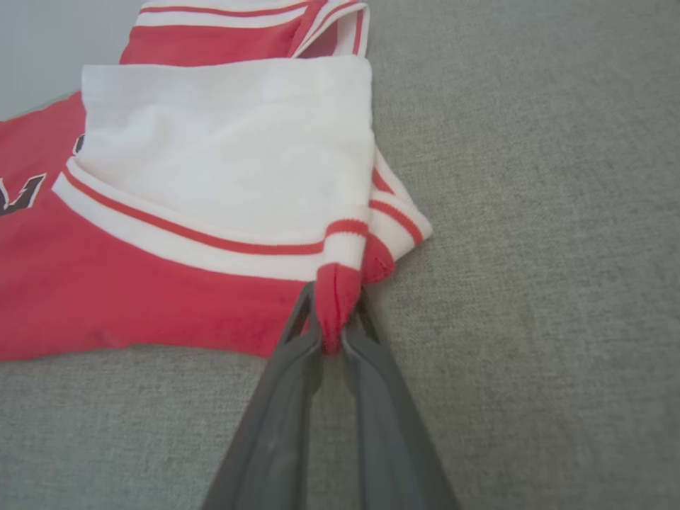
Camera distance of the spot at pixel (214, 161), in inches? Answer in JSON.
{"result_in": 5.4}
How far from the camera would you say the spot at pixel (543, 182) is, in inches? Answer in JSON.
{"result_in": 4.2}
Which of the spot at pixel (438, 304) or the spot at pixel (393, 173) is the shorter distance from the camera? Answer in JSON.
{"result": "spot at pixel (438, 304)"}
